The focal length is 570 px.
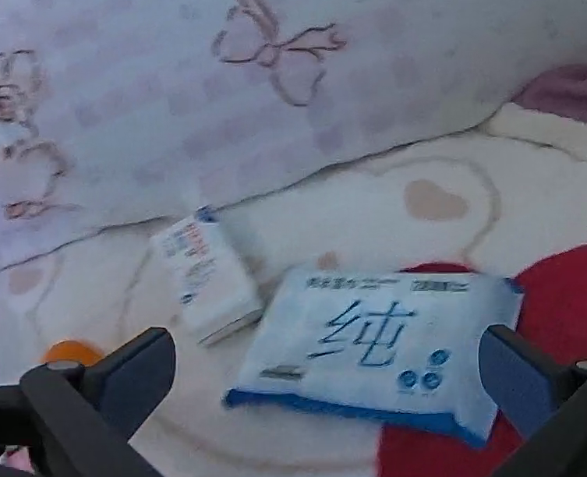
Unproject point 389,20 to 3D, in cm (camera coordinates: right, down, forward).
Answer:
(5.0, -11.5, 29.1)

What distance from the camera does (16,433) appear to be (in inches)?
3.36

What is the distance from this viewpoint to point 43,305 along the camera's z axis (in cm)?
36.0

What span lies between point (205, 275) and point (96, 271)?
100mm

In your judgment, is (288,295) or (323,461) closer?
(323,461)

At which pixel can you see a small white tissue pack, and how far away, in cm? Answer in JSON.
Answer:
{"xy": [207, 282], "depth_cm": 30.3}

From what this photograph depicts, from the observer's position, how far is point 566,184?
0.278 metres

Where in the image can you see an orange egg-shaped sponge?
[71,352]

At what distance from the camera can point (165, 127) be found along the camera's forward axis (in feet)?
1.111

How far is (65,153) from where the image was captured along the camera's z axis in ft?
1.159

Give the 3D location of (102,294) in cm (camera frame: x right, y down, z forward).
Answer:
(-11.9, 3.5, 34.9)

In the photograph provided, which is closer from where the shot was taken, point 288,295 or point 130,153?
point 288,295

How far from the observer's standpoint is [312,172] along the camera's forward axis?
0.343 m

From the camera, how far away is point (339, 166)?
0.345m

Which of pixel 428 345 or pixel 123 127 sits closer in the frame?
pixel 428 345

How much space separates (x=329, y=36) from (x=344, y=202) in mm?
93

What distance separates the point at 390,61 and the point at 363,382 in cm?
17.0

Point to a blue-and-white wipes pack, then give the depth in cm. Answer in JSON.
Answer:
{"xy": [379, 344], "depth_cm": 24.4}

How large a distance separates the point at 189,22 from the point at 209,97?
45mm

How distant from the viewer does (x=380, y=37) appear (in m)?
0.295
